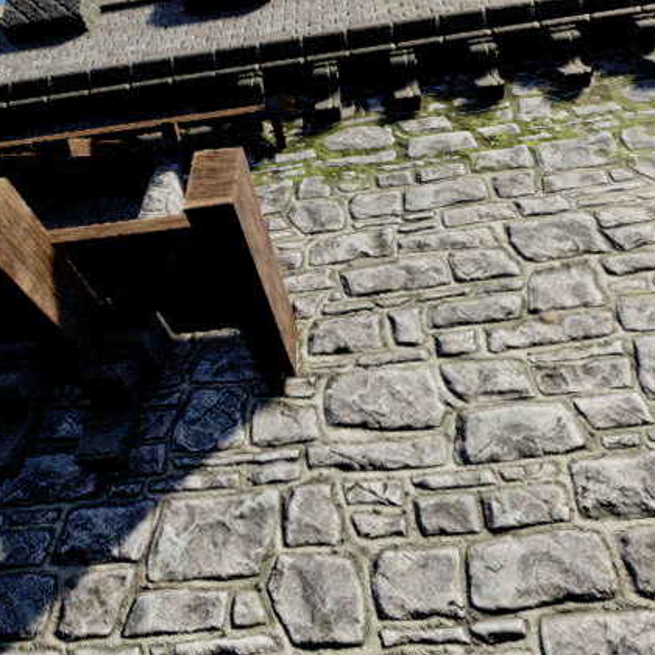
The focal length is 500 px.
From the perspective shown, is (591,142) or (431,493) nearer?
(431,493)

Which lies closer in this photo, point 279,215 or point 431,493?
point 431,493

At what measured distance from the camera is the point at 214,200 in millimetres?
2693

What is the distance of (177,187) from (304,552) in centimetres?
421

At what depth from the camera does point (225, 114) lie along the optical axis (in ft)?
18.9

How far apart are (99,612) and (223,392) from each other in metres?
1.68

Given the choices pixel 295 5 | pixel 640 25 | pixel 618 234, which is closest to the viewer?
pixel 618 234

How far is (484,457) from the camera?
3.47 m

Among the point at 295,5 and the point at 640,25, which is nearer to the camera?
the point at 640,25

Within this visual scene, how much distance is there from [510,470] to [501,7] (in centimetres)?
603

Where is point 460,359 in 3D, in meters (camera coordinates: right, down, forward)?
(1.06, 0.25, 3.96)

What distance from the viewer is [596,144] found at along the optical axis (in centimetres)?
533

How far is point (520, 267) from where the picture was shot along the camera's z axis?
445 centimetres

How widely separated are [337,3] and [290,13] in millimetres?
704

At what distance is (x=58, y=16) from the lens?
783cm

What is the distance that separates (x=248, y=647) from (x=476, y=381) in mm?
2352

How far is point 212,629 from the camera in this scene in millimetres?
3064

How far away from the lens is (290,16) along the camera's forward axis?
728 centimetres

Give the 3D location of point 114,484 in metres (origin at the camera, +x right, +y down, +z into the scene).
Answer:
(-1.59, 1.17, 3.73)

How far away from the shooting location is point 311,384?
4.02 m

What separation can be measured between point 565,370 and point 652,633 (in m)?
1.70

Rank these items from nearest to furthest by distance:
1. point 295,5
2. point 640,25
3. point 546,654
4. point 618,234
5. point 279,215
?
1. point 546,654
2. point 618,234
3. point 279,215
4. point 640,25
5. point 295,5

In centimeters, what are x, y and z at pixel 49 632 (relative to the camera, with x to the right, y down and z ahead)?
(-176, 193, 318)
